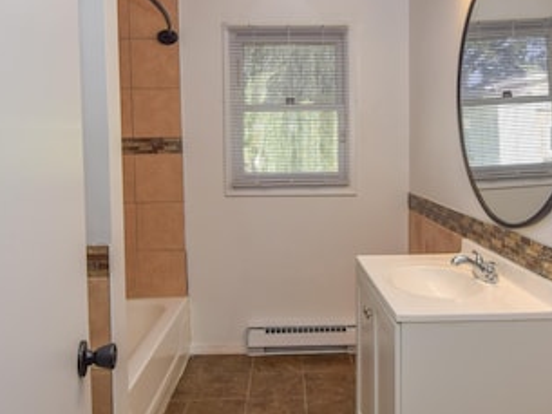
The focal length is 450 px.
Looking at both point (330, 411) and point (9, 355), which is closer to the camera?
point (9, 355)

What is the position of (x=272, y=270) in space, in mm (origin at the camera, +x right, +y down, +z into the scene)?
(-12, 384, 2894)

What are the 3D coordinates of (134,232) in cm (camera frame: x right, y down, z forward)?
(-88, 14, 289)

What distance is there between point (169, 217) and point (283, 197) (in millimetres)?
731

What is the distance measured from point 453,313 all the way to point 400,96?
5.86 ft

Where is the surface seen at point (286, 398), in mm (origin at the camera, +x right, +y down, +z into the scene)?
(67, 978, 2425)

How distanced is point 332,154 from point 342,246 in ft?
1.94

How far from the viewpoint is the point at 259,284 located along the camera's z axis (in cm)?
291

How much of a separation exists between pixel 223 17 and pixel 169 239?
1429 mm

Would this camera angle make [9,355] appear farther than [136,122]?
No

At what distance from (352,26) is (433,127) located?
898mm

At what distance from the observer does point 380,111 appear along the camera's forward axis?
2735 mm

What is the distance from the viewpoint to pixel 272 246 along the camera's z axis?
9.44 feet

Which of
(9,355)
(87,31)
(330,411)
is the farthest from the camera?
(330,411)

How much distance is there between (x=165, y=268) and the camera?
2.90 metres

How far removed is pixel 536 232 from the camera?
4.36ft

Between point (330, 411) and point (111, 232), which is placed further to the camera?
point (330, 411)

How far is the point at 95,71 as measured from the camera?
139 centimetres

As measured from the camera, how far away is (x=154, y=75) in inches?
108

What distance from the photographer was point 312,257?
287 cm

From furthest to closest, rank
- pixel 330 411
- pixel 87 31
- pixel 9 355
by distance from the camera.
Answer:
pixel 330 411 > pixel 87 31 > pixel 9 355

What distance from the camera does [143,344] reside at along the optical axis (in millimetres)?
2332

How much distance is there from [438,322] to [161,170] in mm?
2036
